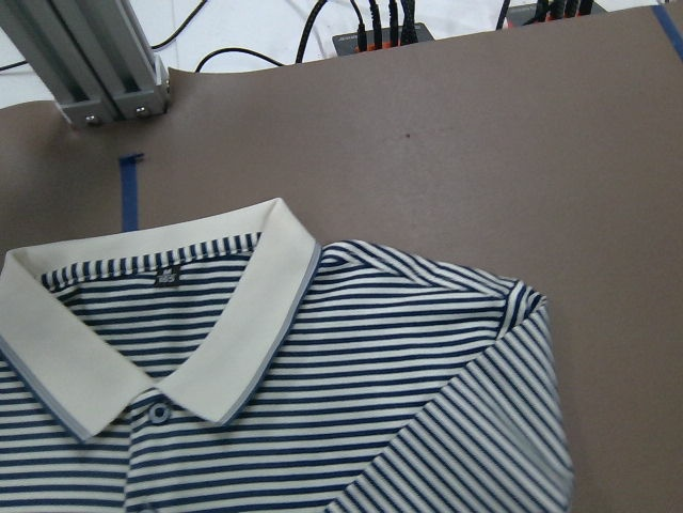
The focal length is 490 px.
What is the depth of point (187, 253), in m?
0.30
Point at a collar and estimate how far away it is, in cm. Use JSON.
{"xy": [79, 376], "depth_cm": 27.2}
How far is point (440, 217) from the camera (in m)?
0.31
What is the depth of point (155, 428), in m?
0.26
